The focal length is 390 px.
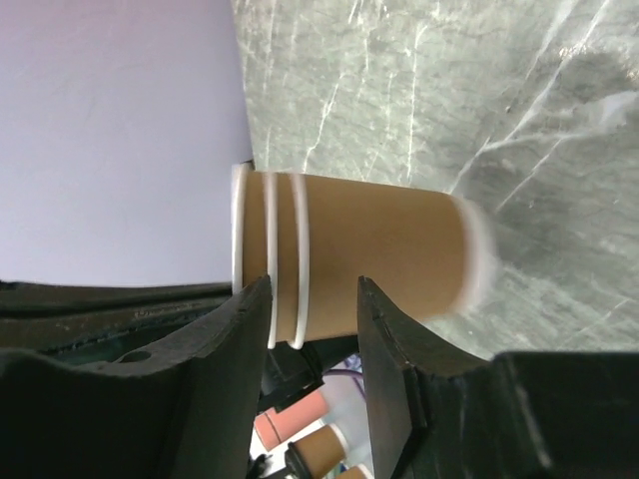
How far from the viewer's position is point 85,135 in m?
0.45

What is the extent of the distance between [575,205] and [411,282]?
0.09 m

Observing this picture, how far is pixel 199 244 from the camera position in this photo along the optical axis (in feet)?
2.12

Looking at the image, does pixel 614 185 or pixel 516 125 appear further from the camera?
pixel 516 125

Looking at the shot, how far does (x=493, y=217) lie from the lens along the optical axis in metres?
0.23

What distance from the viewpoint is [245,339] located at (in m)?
0.10

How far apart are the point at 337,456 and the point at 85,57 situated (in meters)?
0.72

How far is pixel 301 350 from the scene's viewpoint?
40.3 cm

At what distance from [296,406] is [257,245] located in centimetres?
66.1

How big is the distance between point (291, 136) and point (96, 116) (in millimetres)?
228

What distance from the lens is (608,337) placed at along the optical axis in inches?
7.69

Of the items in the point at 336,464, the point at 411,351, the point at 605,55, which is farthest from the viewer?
the point at 336,464

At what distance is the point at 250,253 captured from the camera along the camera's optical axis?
0.15m

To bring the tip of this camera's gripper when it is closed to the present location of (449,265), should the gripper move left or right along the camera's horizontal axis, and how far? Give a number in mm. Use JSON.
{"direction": "right", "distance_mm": 63}

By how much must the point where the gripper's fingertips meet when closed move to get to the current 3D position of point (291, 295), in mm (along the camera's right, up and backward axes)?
(-9, -5, -8)

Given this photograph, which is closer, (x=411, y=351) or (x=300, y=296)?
(x=411, y=351)

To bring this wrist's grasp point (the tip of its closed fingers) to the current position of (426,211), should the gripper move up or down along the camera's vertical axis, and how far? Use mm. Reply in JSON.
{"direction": "up", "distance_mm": 31}

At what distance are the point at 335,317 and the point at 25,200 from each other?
46.2 cm

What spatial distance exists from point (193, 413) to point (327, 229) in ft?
0.34

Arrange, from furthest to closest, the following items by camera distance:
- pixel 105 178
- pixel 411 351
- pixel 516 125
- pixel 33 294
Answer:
1. pixel 105 178
2. pixel 516 125
3. pixel 33 294
4. pixel 411 351

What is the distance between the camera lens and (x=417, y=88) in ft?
0.79

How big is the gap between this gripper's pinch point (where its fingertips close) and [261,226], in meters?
0.03

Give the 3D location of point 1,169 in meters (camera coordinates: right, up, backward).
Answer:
(-0.355, 0.074, -0.423)

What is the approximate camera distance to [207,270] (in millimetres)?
690

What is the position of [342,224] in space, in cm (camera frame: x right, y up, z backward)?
(0.7, 0.6, -16.4)

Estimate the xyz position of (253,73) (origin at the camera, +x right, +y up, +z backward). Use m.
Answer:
(-0.084, 0.186, -0.443)

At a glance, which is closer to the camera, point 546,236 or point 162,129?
point 546,236
